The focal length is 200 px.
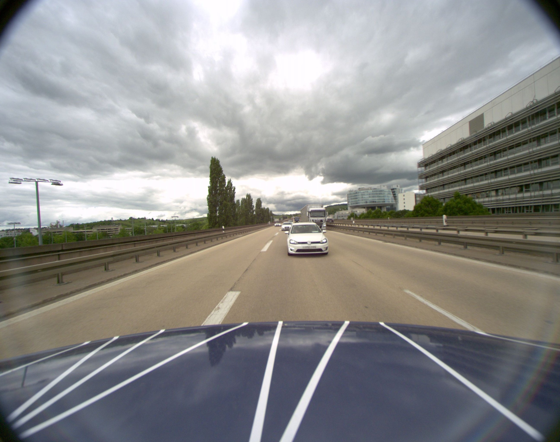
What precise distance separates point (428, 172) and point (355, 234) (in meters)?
69.7

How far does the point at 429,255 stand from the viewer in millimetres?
8326

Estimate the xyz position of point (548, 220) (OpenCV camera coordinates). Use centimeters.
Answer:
(2189, -22, 1610)

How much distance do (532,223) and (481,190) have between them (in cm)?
4021

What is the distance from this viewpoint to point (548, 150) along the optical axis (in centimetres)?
3554

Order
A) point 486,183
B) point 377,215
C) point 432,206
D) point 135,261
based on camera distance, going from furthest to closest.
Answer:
point 377,215, point 486,183, point 432,206, point 135,261

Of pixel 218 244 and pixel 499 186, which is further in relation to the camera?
pixel 499 186

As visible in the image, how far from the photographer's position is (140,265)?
807 centimetres

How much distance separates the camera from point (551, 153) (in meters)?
35.4

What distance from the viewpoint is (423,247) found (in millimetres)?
10027

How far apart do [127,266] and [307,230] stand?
8710 mm

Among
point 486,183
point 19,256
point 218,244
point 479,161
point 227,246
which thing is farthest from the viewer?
point 479,161

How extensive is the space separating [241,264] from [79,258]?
5.36m

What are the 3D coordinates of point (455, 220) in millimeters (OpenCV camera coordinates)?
(22079, -379, 24857)

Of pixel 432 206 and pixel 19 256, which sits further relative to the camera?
pixel 432 206

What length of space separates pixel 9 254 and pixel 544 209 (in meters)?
64.8

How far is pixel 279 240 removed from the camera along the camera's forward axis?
54.3 ft

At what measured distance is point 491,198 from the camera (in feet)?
153

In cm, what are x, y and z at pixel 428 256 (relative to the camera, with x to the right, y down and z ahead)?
(612, 141, 818)

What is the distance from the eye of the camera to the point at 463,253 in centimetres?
799

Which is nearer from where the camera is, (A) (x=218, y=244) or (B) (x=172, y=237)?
(B) (x=172, y=237)

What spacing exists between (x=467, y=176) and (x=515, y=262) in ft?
208

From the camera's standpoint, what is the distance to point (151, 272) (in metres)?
6.99
